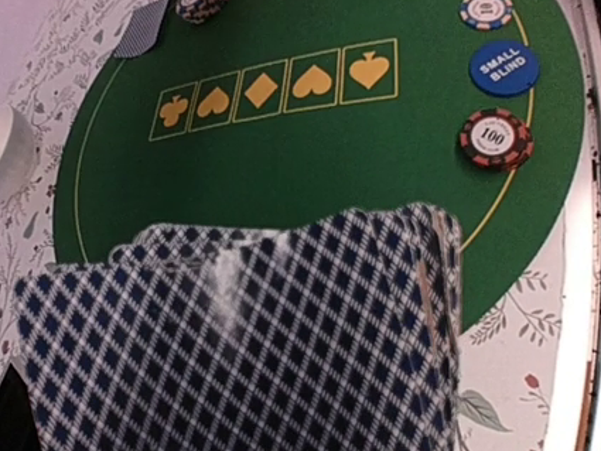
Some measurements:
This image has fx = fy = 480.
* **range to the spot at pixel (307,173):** 330 mm
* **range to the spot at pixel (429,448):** 59 mm
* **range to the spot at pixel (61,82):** 542 mm
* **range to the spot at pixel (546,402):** 218 mm
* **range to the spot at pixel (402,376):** 63 mm
